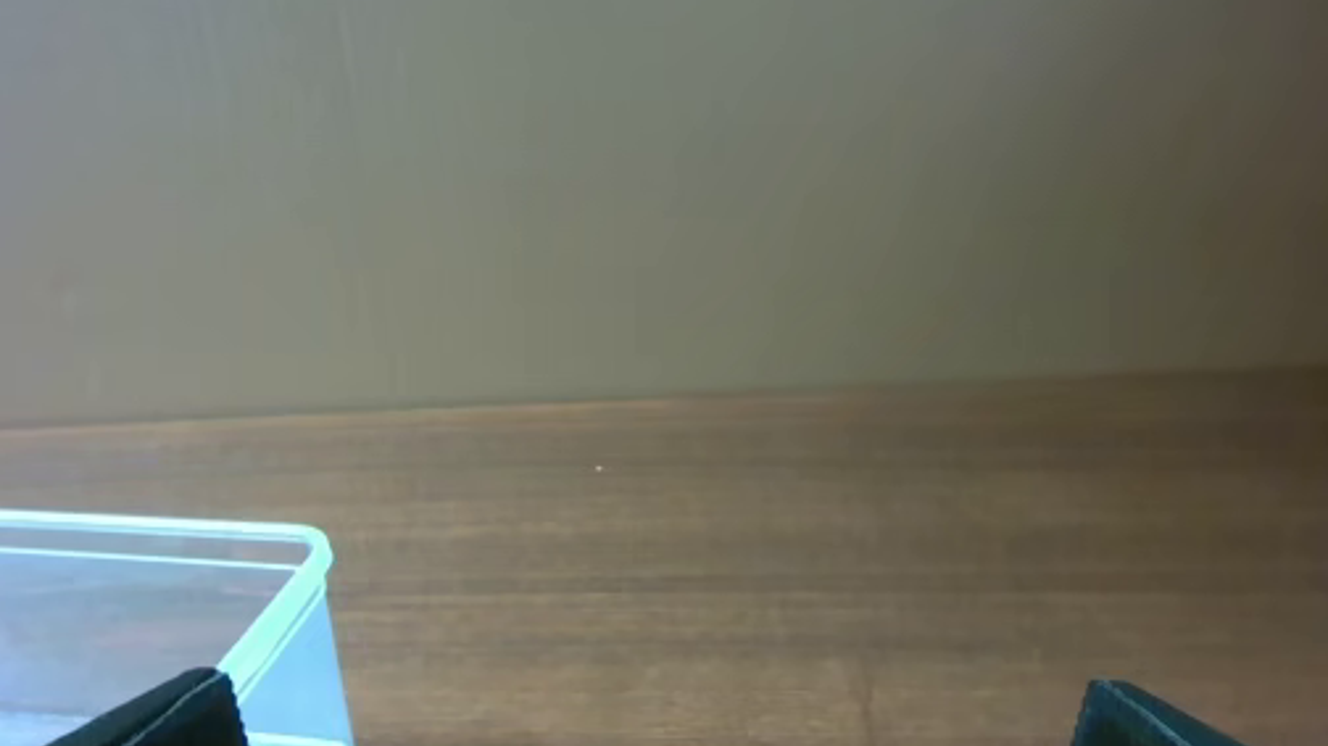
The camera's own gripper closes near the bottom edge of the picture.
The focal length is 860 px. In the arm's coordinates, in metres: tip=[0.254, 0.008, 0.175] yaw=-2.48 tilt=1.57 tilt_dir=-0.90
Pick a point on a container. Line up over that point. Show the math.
Container: at (11, 618)
Where the gripper would land: below the image
Error right in the image ≈ -0.288 m
Error up in the image ≈ 0.216 m
Image right, in the arm's axes = (cos(yaw), sin(yaw)) = (cos(-2.48), sin(-2.48)) = (-0.789, -0.614)
Image up, in the arm's axes = (-sin(yaw), cos(yaw)) = (0.614, -0.789)
Move = error right · image right + error up · image up = -0.288 · (-0.789, -0.614) + 0.216 · (0.614, -0.789) = (0.360, 0.006) m
Target = tip + move = (0.254, 0.008) + (0.360, 0.006) = (0.614, 0.014) m
Distance to move = √(0.360² + 0.006²) = 0.360 m
Lined up to begin with (within 0.02 m)? 0.360 ≥ 0.02, so no
